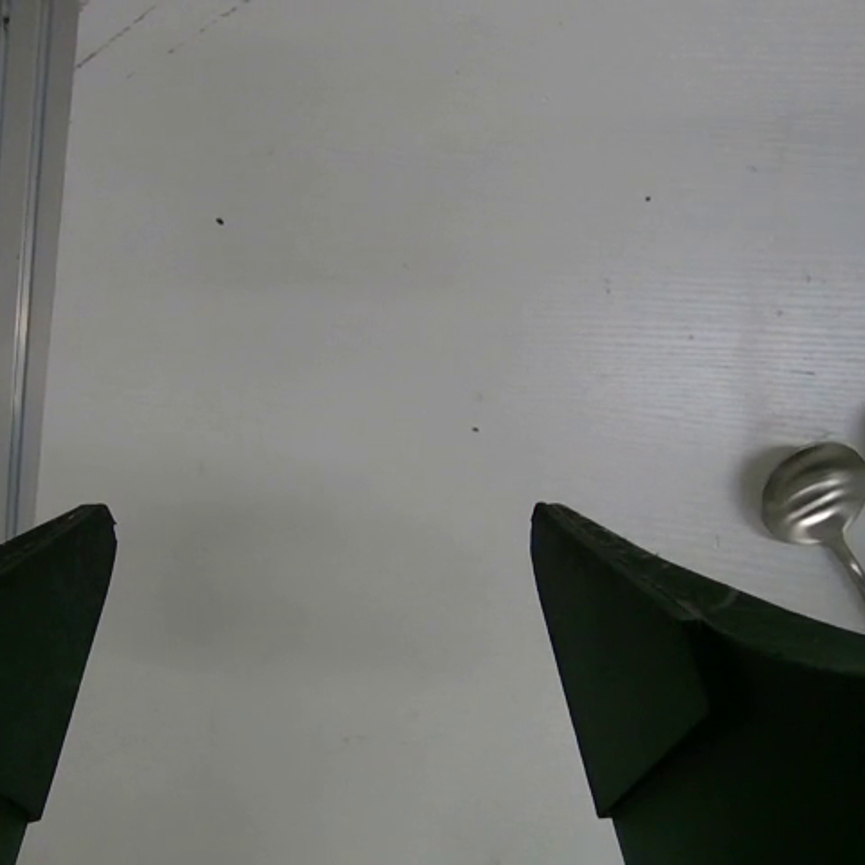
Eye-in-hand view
The arm's lateral step to align the jaws with the silver spoon is 21.7 cm right.
Projected onto the approach axis, the distance from the fingertips to the silver spoon comes to 9.7 cm.
